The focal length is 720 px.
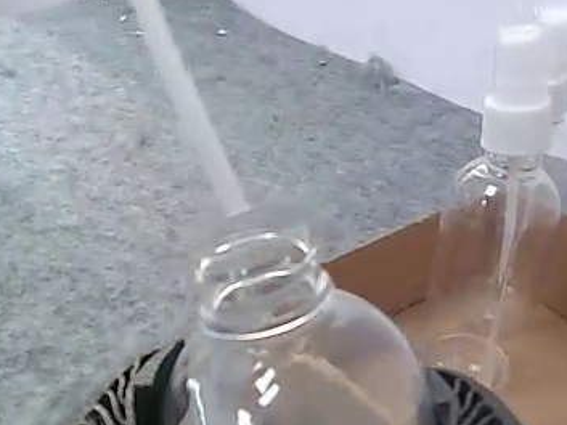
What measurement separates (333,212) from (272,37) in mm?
275

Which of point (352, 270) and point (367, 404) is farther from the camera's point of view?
point (352, 270)

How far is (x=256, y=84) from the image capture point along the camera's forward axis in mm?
558

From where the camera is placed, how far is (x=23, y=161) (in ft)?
1.463

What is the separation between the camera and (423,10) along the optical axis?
538mm

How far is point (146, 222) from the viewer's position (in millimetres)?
399

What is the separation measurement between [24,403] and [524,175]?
0.211 metres

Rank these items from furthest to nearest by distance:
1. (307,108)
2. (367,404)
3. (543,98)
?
(307,108), (543,98), (367,404)

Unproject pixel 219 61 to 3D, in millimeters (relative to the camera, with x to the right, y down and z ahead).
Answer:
(-51, -121, 588)

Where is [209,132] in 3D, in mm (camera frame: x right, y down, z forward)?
(-49, -54, 488)

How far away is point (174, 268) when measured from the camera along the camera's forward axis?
0.365 m

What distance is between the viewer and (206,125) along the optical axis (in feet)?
1.623

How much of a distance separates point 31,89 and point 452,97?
30.7cm

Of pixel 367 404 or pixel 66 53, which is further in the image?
pixel 66 53

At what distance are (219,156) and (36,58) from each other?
20.7 centimetres

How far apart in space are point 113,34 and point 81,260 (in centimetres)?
32.0

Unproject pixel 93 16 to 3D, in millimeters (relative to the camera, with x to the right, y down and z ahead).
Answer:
(-168, -174, 663)

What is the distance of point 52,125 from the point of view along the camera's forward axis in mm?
485

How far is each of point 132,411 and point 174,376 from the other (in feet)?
0.039

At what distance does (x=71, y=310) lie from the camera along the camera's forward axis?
33.6 centimetres

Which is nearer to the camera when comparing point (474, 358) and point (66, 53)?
point (474, 358)

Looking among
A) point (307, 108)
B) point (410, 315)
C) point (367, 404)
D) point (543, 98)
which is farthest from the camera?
point (307, 108)

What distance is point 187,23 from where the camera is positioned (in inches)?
25.99
